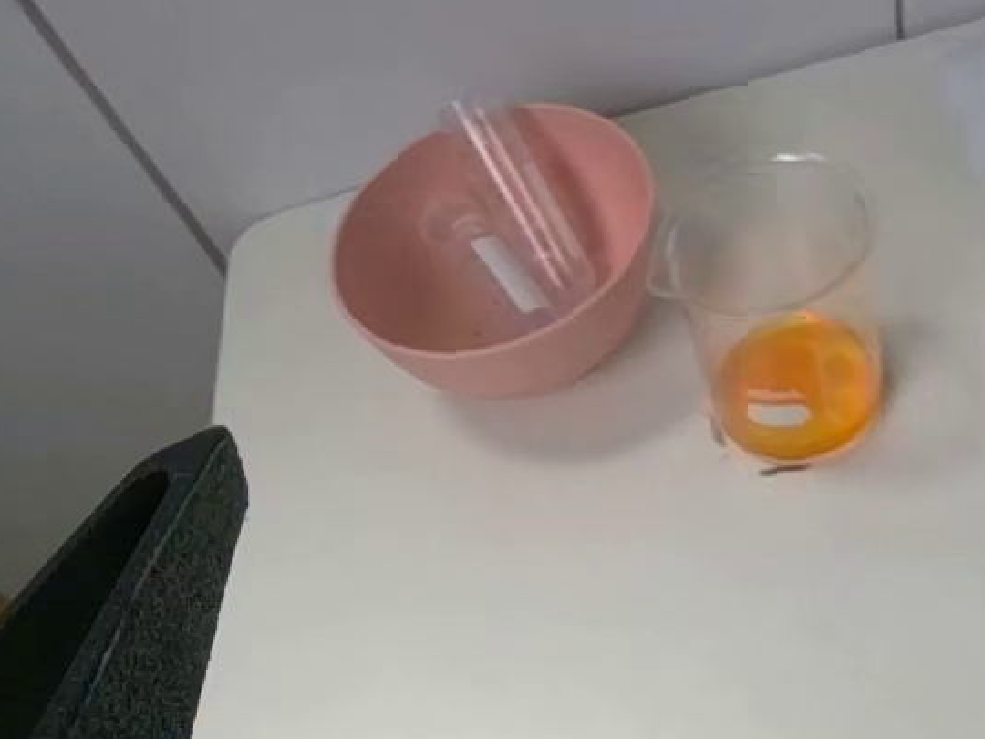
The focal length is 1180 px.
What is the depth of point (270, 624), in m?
0.53
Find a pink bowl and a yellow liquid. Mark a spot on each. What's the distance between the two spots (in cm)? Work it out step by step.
Pink bowl: pixel (424, 305), depth: about 57.4 cm
Yellow liquid: pixel (798, 387), depth: about 46.2 cm
Offset across the image: about 17.3 cm
Depth offset = 57.4 - 46.2 = 11.2 cm
Straight-line distance = sqrt(offset across the image^2 + depth offset^2) = sqrt(17.3^2 + 11.2^2) = 20.6 cm
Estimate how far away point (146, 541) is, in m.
0.10
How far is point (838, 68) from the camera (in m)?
0.62
